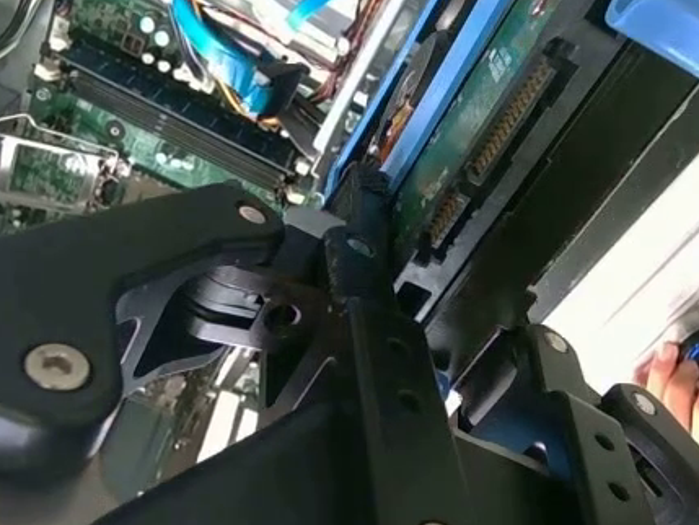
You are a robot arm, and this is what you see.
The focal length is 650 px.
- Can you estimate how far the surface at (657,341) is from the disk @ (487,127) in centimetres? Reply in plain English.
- The distance is about 40.8 cm.
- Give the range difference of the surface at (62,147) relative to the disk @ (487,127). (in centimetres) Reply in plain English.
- Something like 26.2 cm.
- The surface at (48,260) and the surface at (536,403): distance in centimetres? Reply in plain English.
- They're about 7.7 cm apart.
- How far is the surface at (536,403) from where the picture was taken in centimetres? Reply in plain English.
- Roughly 10.6 cm.
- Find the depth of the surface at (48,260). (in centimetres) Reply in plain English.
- Estimated at 8.0 cm.
